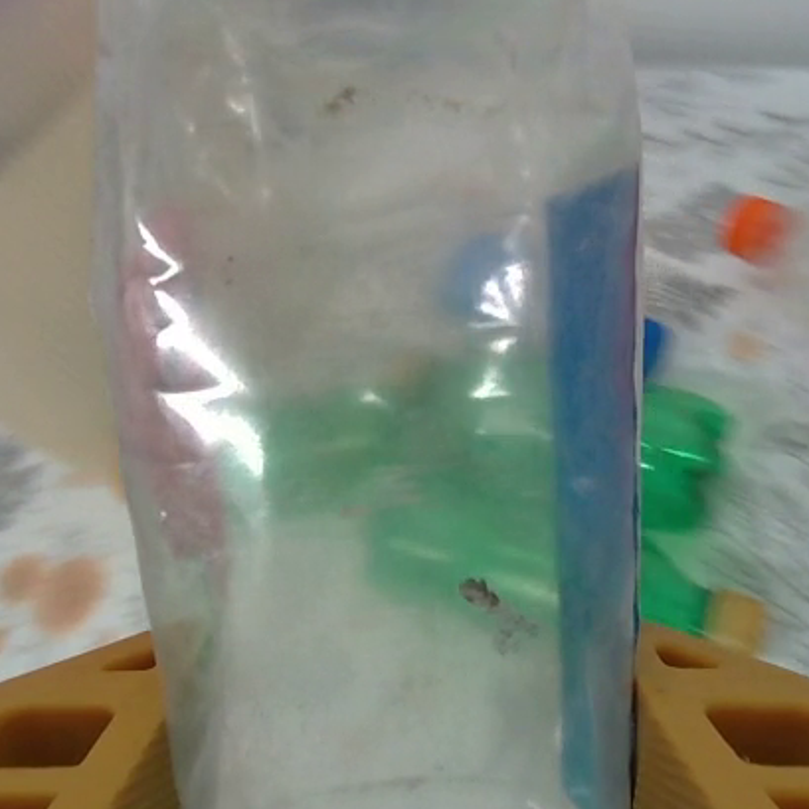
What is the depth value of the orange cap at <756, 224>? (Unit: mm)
The camera is 365 mm from the orange cap at <756, 224>.
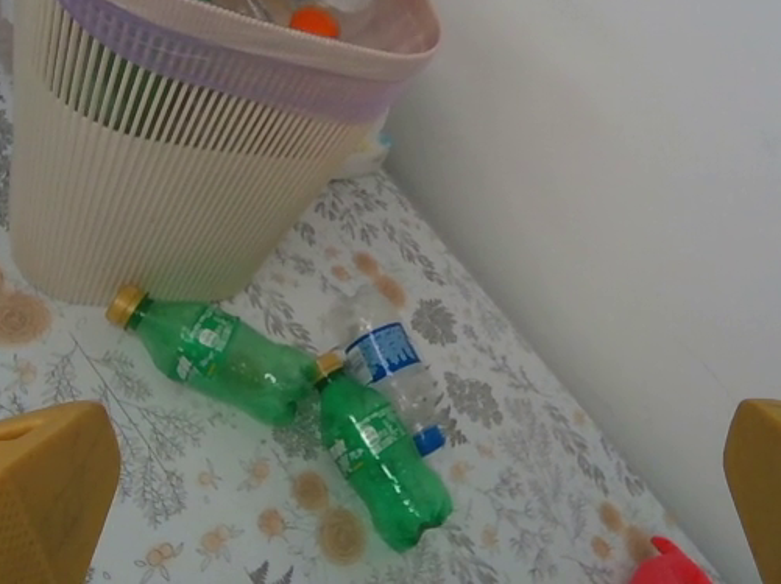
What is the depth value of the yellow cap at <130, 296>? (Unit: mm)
The camera is 452 mm from the yellow cap at <130, 296>.
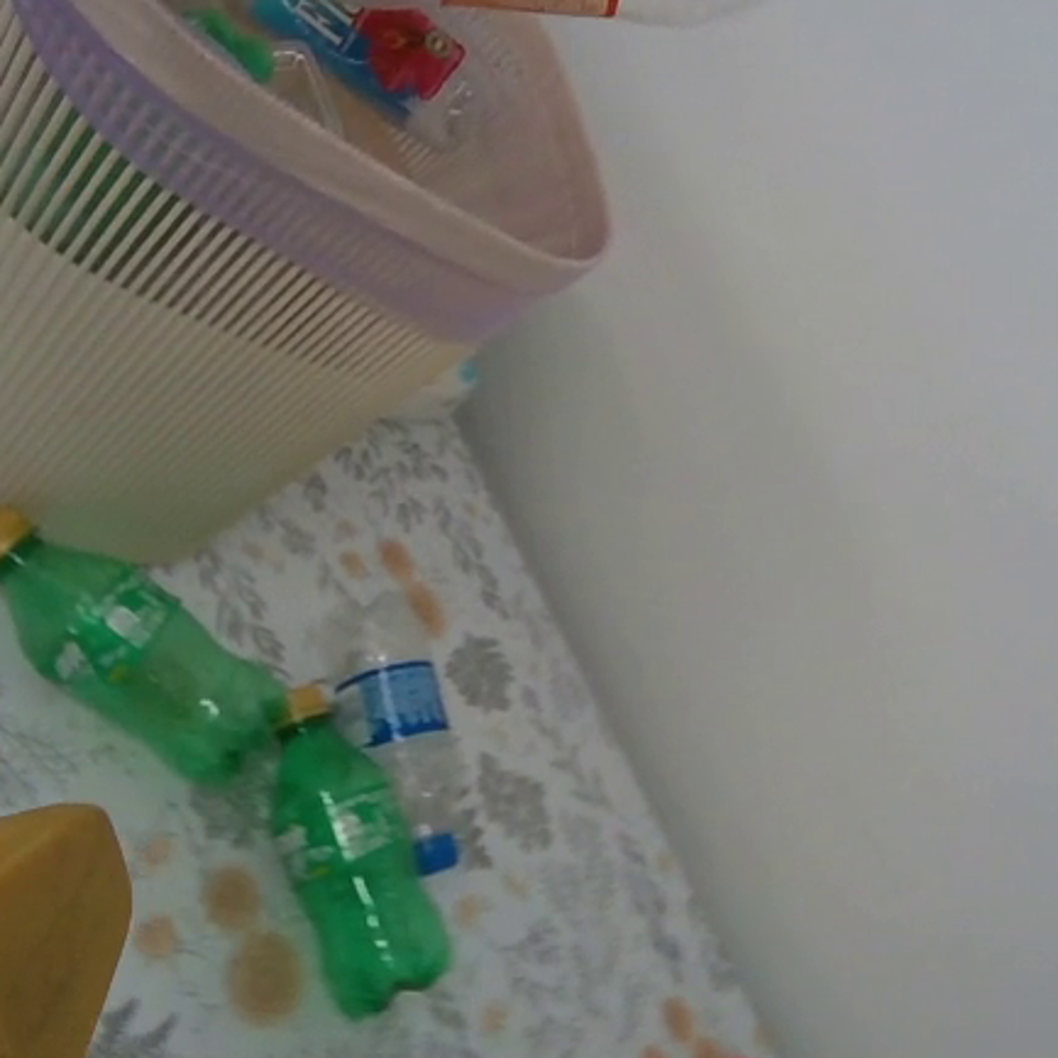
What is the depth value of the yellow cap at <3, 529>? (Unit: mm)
The camera is 424 mm from the yellow cap at <3, 529>.
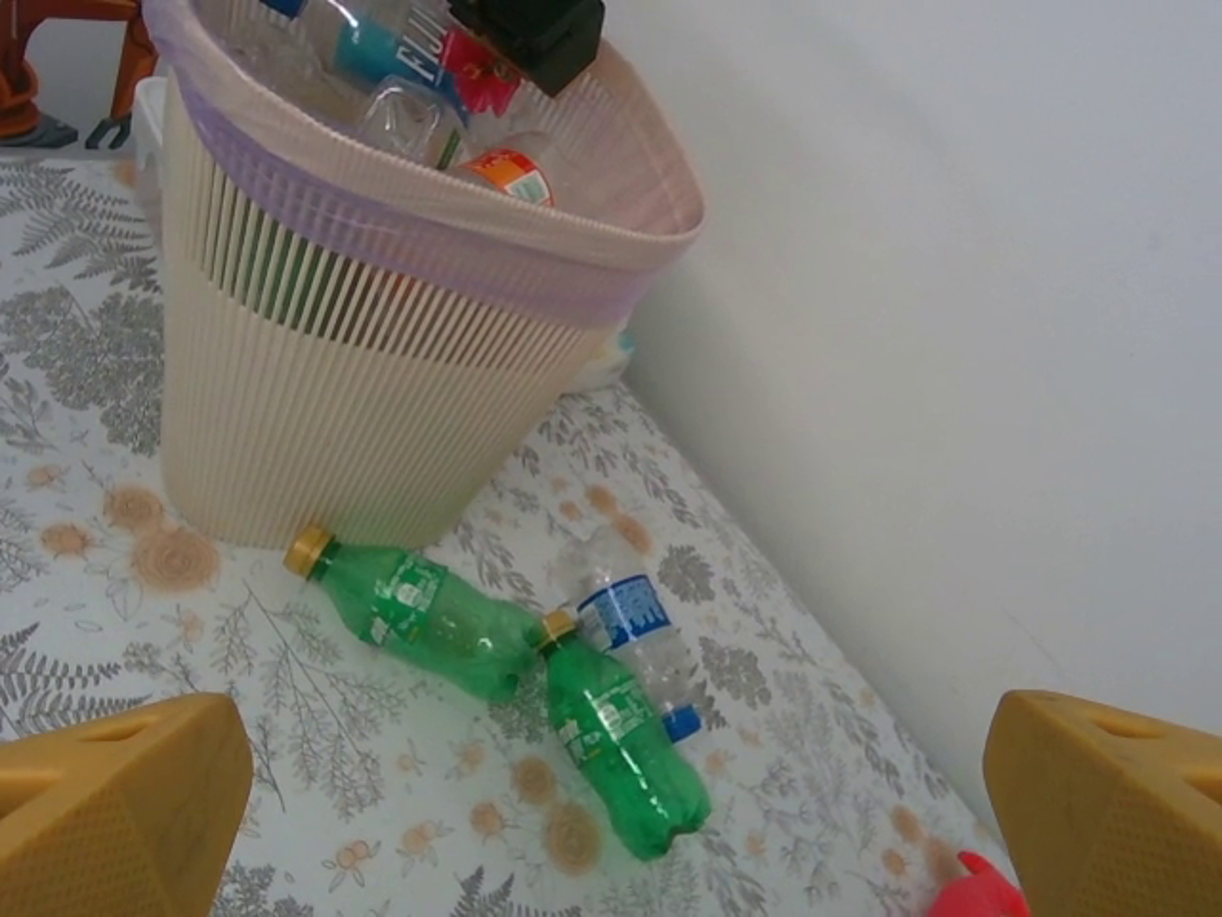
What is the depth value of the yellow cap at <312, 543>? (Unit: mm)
The camera is 444 mm from the yellow cap at <312, 543>.
